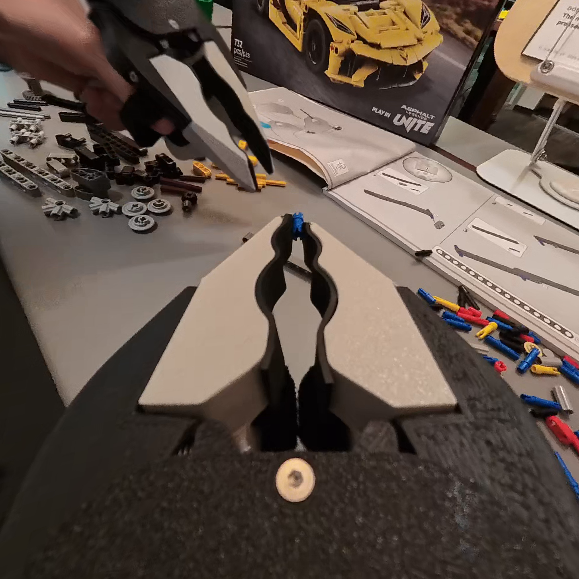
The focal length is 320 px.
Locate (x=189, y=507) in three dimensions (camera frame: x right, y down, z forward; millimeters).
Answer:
(-14, 31, 51)

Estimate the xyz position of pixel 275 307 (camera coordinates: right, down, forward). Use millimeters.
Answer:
(-9, 11, 230)

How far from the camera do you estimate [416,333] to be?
80 millimetres

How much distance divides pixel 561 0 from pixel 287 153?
0.32 meters

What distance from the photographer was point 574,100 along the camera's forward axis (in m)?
0.30

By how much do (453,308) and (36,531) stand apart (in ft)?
0.85

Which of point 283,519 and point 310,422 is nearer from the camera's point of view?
point 283,519

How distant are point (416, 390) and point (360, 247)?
0.23m

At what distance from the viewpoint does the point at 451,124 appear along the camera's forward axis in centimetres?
53.1

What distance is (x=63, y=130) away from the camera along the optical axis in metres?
0.34

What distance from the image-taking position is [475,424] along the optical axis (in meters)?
0.06

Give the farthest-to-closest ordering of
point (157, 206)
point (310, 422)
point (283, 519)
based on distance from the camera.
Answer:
1. point (157, 206)
2. point (310, 422)
3. point (283, 519)

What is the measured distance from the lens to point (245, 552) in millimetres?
46

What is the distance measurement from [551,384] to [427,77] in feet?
1.28

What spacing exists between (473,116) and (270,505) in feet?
5.75

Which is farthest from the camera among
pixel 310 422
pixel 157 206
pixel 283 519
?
pixel 157 206

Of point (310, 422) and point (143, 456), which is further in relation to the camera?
point (310, 422)

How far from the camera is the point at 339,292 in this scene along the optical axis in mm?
93

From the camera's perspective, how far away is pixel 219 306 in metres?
0.09

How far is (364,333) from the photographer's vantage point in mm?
81

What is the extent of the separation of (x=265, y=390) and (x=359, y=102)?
51.2cm

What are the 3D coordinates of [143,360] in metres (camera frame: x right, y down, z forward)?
(-0.033, 0.016, 0.077)

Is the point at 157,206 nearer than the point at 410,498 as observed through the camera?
No
